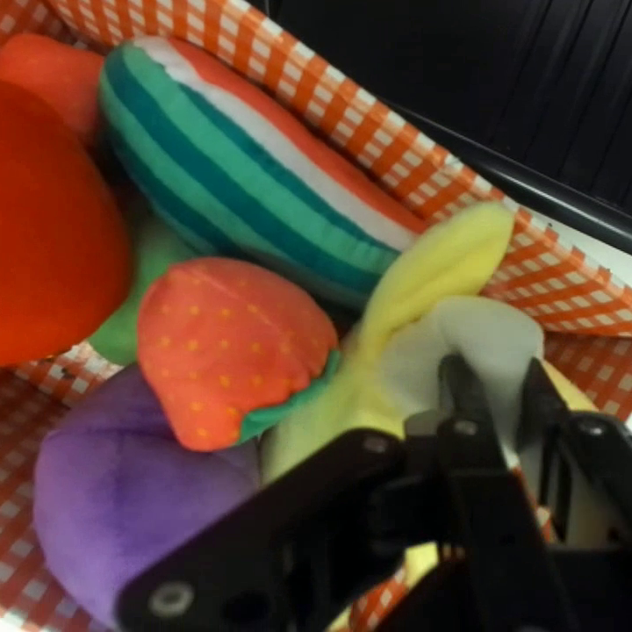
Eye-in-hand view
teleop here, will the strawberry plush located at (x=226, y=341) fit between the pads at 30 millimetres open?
nope
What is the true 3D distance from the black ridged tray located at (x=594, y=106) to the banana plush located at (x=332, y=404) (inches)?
7.9 inches
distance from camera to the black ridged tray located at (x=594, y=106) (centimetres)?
29.6 centimetres
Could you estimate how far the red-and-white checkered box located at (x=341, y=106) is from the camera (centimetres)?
18.8 centimetres
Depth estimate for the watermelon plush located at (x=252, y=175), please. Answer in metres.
0.181 metres
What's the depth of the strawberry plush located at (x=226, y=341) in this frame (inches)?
6.6 inches
